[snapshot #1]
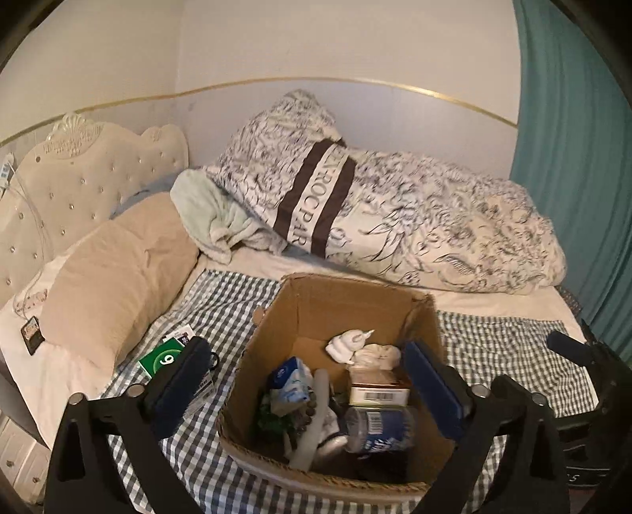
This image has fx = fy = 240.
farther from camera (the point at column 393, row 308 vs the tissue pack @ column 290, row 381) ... point at column 393, row 308
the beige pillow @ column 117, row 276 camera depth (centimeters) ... 38.2
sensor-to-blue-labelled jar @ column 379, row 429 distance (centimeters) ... 21.5
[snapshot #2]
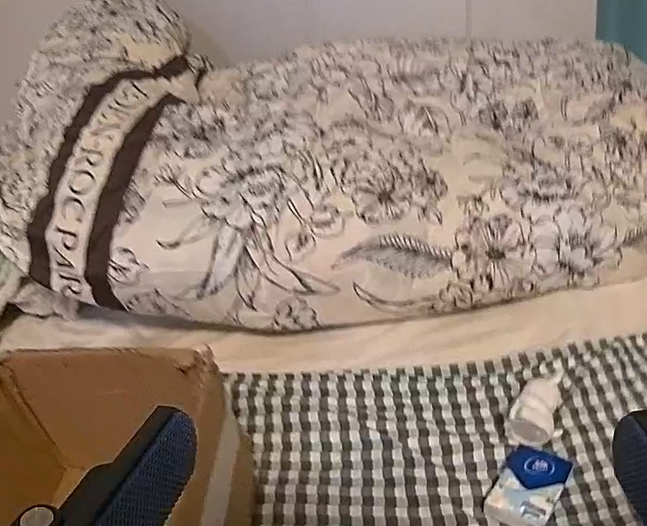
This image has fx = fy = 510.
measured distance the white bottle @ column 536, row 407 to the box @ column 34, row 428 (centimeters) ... 46.1
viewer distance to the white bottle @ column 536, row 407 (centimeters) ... 40.2
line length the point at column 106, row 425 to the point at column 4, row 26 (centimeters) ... 141.9
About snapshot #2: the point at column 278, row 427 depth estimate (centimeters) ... 47.1
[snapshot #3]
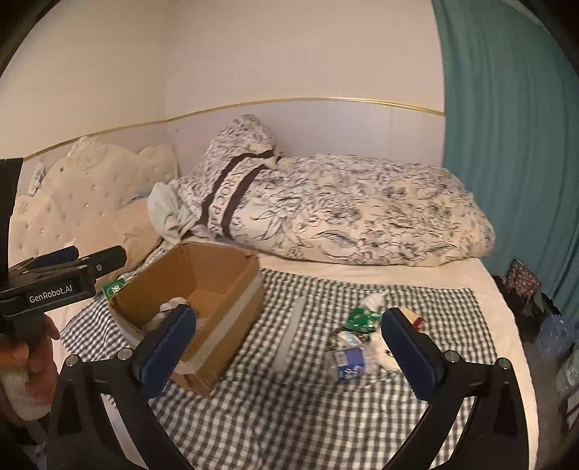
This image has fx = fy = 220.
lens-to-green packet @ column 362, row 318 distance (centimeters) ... 42.4
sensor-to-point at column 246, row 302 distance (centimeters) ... 41.2
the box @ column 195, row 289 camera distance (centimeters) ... 57.5
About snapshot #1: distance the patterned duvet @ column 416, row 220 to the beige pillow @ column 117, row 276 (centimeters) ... 68.9
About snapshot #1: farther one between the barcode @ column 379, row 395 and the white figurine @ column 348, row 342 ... white figurine
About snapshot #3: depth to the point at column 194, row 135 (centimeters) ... 149.9
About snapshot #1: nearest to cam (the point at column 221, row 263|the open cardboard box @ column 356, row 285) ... open cardboard box @ column 356, row 285
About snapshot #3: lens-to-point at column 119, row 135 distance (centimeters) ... 112.6
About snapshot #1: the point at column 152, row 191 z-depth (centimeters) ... 94.0
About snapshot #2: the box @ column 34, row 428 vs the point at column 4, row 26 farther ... point at column 4, row 26
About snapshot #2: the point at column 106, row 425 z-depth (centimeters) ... 40.1
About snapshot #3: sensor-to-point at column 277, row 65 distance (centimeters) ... 108.2
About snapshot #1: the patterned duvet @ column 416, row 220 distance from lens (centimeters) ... 56.2
